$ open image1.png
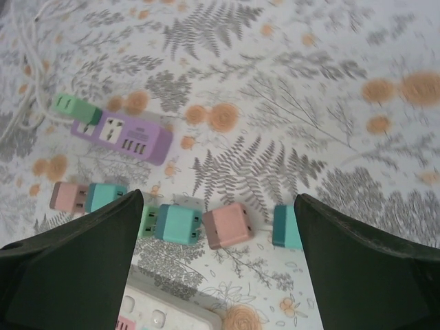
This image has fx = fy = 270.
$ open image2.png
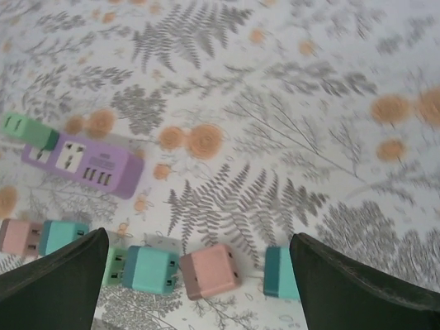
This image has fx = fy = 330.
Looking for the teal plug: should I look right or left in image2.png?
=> left
